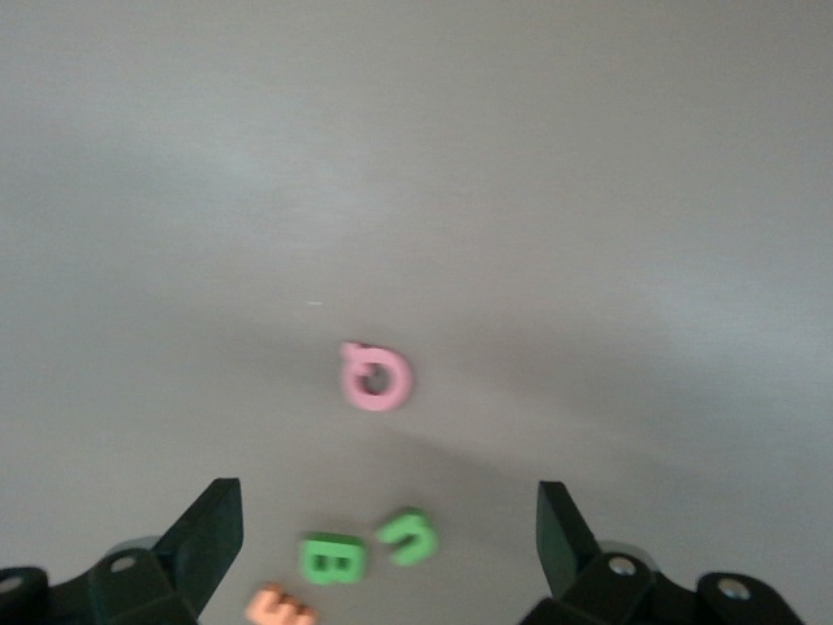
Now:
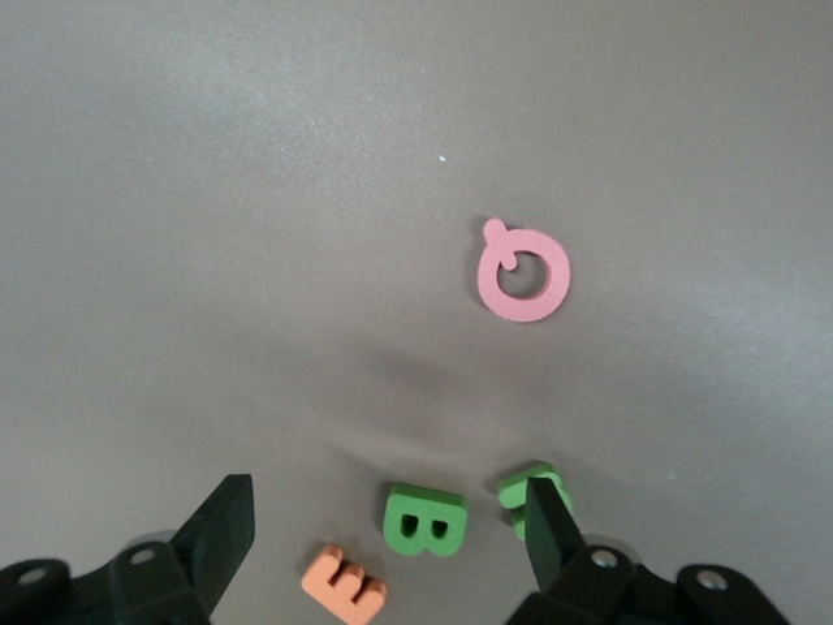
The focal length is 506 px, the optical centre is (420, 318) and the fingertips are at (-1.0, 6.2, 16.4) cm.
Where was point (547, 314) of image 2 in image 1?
[394, 406]
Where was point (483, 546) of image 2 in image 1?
[377, 574]
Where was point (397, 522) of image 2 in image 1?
[312, 561]
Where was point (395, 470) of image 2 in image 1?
[304, 521]
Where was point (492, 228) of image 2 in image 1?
[350, 350]
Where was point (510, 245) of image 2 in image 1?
[364, 361]
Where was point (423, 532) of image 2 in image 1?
[332, 567]
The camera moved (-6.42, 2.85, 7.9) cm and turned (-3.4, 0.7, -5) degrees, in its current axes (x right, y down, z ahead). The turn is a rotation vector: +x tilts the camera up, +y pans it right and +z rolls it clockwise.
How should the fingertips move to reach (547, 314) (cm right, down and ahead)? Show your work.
In image 1: (394, 406)
Lens distortion: small
Without the rotation = (394, 406) rotated by (3.4, -0.7, 5) degrees = (382, 373)
Disparity in x = 382 - 547 = -165 px
Pixels from centre = 382 - 420 = -38 px
Depth = (focal length · move right - pixels from centre · move ahead) / disparity = (506 · (-6.42) - (-38) · 7.9) / (-165) = (-3248.52 - (-300.2)) / (-165) = -2948.32 / (-165) = 17.9 cm
Right of the camera = (x - centre x) · depth / focal length = (547 - 420) · 17.9 / 506 = 4.5 cm
Down from the camera = (y - centre y) · depth / focal length = (314 - 318) · 17.9 / 506 = -0.1 cm
From the fingertips = (right, down, depth) - fingertips = (4.5, -0.1, 17.9) - (-1.0, 6.2, 16.4) = (5.5, -6.3, 1.5) cm
Between the fingers? no
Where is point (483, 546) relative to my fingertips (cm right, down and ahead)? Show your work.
In image 1: (377, 574)
Lens distortion: small
Without the rotation = (377, 574) rotated by (3.4, -0.7, 5) degrees = (352, 533)
Disparity in x = 352 - 483 = -131 px
Pixels from centre = 352 - 420 = -68 px
Depth = (focal length · move right - pixels from centre · move ahead) / disparity = (506 · (-6.42) - (-68) · 7.9) / (-131) = (-3248.52 - (-537.2)) / (-131) = -2711.32 / (-131) = 20.7 cm
Right of the camera = (x - centre x) · depth / focal length = (483 - 420) · 20.7 / 506 = 2.6 cm
Down from the camera = (y - centre y) · depth / focal length = (546 - 318) · 20.7 / 506 = 9.3 cm
From the fingertips = (right, down, depth) - fingertips = (2.6, 9.3, 20.7) - (-1.0, 6.2, 16.4) = (3.6, 3.1, 4.3) cm
Between the fingers? no
